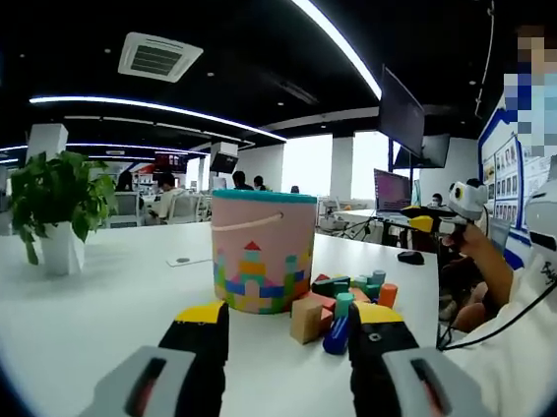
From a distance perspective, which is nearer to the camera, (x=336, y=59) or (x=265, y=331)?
(x=265, y=331)

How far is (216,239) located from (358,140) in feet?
16.687

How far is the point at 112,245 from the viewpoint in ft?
1.828

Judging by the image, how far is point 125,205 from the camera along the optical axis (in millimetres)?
2068

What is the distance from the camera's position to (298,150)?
5.809 m

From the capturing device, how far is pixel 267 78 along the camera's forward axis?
3022 millimetres

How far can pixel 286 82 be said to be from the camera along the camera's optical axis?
3155mm

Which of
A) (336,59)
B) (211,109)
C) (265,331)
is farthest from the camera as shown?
(211,109)

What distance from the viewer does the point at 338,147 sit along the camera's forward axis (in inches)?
197.46

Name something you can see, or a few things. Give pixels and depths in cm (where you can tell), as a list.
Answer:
- wooden cube [306, 321]: 23.8 cm
- white table [83, 321]
- potted plant [58, 208]
- blue cylinder [337, 334]: 22.3 cm
- pink toy bucket [264, 253]: 30.8 cm
- teal cylinder [344, 303]

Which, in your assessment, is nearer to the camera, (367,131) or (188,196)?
(188,196)

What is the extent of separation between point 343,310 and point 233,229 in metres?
0.214

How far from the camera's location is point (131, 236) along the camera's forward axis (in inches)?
27.79

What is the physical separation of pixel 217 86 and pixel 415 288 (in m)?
3.984

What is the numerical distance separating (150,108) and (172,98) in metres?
0.851

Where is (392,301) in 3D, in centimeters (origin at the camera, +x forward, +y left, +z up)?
(28.4, -19.0, -15.5)

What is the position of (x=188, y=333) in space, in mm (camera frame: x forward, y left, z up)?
(72, 40, -54)

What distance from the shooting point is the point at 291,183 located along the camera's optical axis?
233.93 inches
